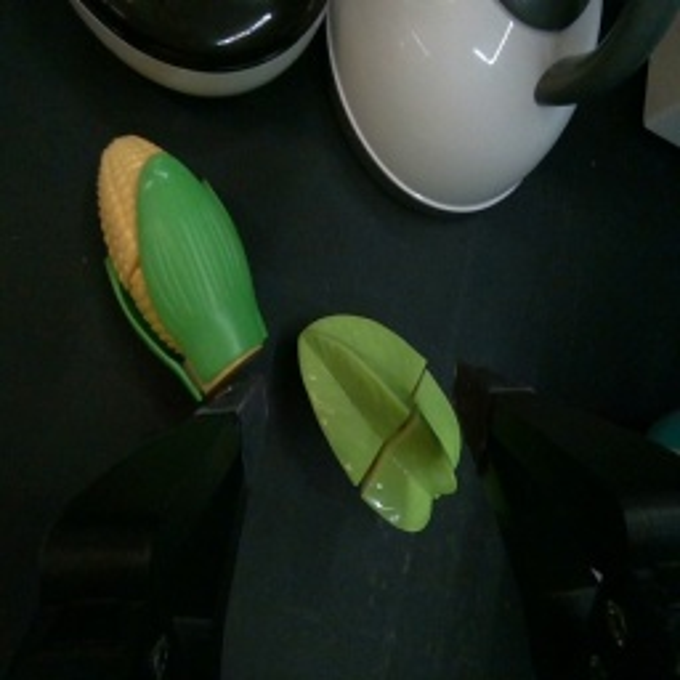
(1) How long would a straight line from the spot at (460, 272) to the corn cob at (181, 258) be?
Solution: Straight line: 13.8cm.
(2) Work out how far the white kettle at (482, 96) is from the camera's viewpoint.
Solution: The white kettle at (482, 96) sits about 15.5cm away.
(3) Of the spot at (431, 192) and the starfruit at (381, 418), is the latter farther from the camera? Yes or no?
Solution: No.
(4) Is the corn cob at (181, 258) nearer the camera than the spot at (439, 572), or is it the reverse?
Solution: The corn cob at (181, 258), it seems.
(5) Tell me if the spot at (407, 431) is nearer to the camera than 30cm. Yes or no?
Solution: Yes.
